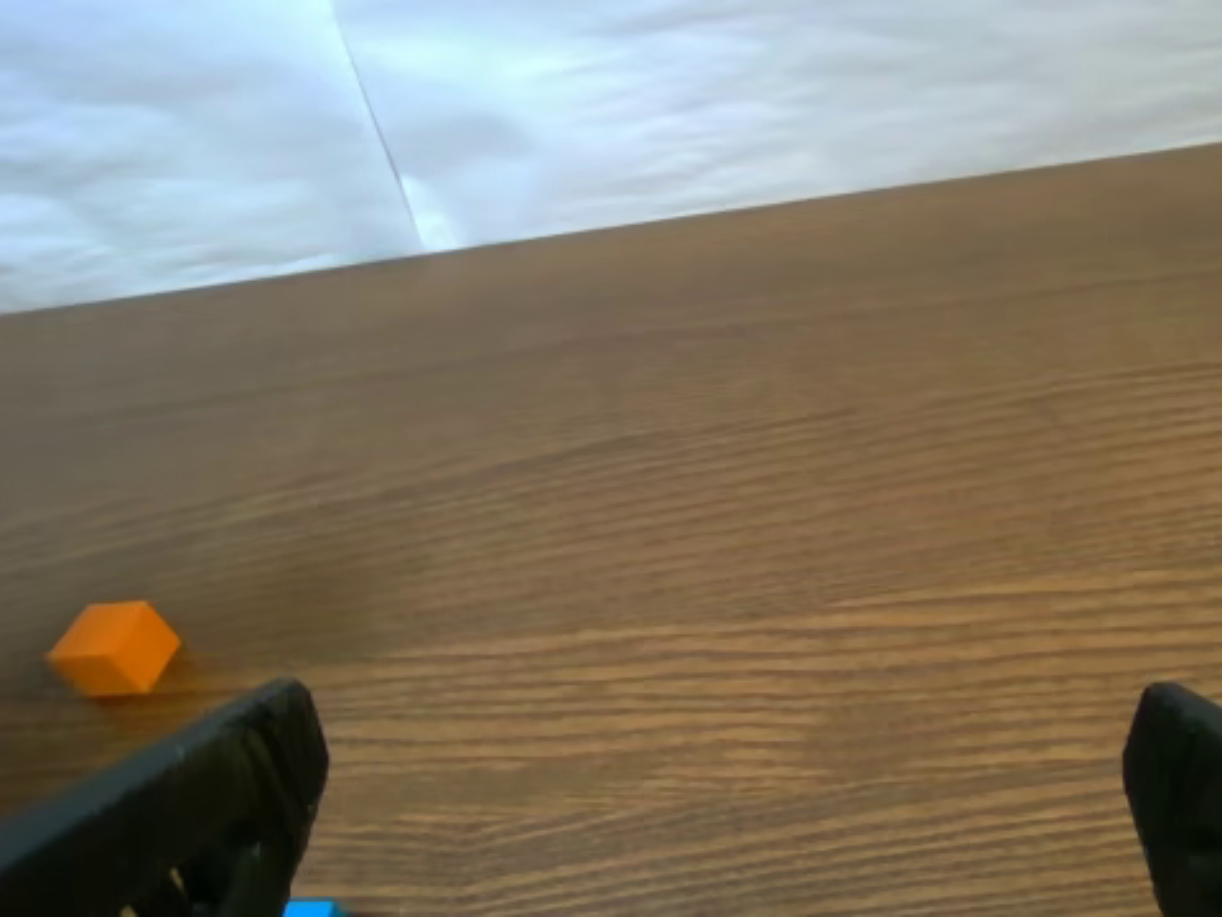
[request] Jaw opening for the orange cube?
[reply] That'd be about 4 cm.
